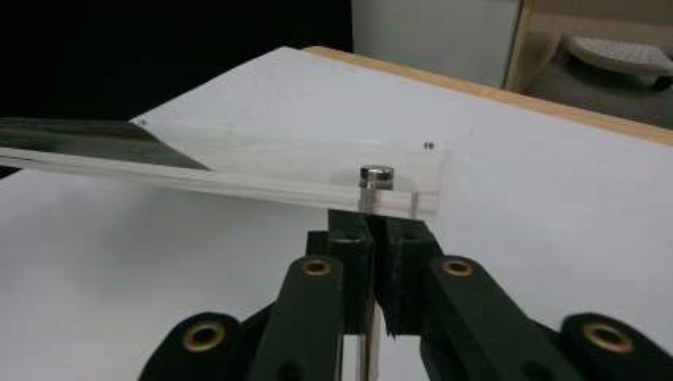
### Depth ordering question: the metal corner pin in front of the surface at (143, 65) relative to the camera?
Yes.

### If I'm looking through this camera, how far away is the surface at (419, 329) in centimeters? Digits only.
7.8

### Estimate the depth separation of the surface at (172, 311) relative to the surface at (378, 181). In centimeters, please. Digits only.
12.0

